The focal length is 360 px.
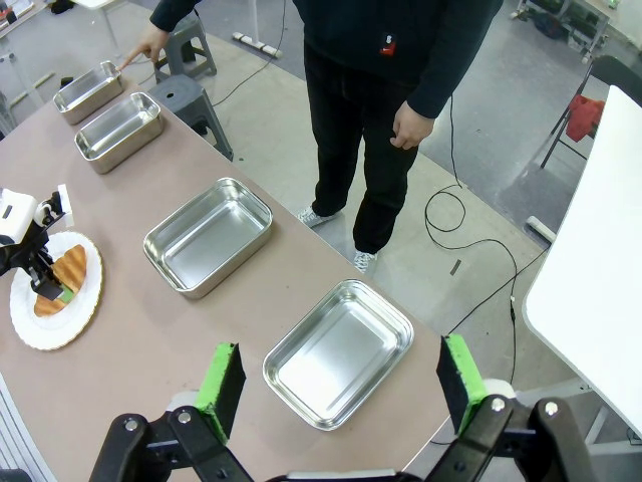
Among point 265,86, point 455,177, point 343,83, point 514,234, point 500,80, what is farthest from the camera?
point 500,80

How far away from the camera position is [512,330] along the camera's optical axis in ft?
4.633

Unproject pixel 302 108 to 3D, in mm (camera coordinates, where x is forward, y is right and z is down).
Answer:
(2018, -113, -816)

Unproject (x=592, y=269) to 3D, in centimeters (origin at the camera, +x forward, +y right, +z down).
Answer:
(57.8, 53.8, 4.2)

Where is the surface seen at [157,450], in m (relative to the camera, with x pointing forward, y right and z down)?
(0.083, -0.046, 0.056)

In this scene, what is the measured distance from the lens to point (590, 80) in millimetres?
2479

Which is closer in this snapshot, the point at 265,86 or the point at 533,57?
the point at 265,86

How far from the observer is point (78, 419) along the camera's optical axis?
0.420m

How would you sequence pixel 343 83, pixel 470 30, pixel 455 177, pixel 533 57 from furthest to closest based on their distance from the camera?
pixel 533 57 > pixel 455 177 > pixel 343 83 > pixel 470 30

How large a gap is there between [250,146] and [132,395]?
5.331 feet

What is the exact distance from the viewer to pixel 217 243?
567 mm

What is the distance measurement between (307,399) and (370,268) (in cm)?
108.3

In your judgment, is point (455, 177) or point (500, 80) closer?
point (455, 177)

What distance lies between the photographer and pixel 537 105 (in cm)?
217.2

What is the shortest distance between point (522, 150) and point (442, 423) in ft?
6.609

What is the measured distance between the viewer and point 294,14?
260.3 centimetres

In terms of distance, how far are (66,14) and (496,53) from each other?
4.749m

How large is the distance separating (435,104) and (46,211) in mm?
685

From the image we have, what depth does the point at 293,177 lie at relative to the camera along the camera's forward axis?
5.839 ft

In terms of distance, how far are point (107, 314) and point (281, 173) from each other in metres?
1.384

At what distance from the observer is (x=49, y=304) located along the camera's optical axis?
478 millimetres

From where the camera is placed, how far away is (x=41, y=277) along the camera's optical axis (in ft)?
1.347

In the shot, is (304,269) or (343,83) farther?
(343,83)
